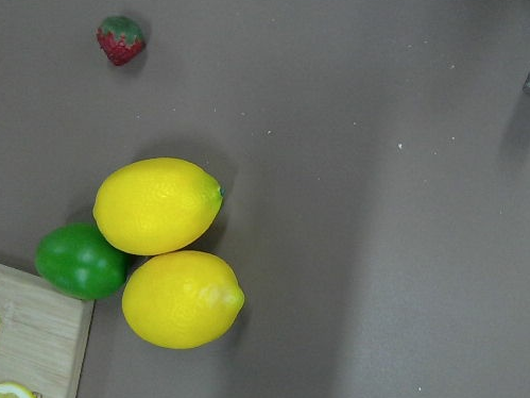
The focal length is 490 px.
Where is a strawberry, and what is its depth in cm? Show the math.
Pixel: (119, 33)
Edge pixels: (103, 49), (137, 25)
Size in pixels = √((137 − 103)² + (49 − 25)²) = 42 px
Physical size ≈ 3.0 cm
Distance = focal length × physical size ÷ size in pixels = 490 × 3.0 ÷ 42 = 35.0 cm
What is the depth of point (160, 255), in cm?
34.1
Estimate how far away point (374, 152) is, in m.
0.355
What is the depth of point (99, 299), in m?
0.395
